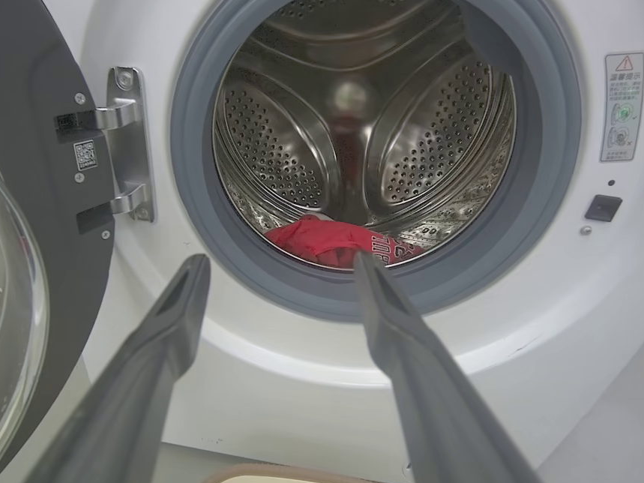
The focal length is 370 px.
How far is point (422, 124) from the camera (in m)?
0.659
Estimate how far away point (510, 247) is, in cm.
33.6
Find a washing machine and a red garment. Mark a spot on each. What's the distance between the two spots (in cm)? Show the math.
Washing machine: at (77, 133), depth ≈ 27.6 cm
Red garment: at (324, 241), depth ≈ 45.6 cm
Offset across the image ≈ 21.7 cm
Depth offset = 45.6 - 27.6 = 18.0 cm
Total distance = sqrt(offset across the image^2 + depth offset^2) = sqrt(21.7^2 + 18.0^2) = 28.2 cm
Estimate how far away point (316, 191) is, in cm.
75.2
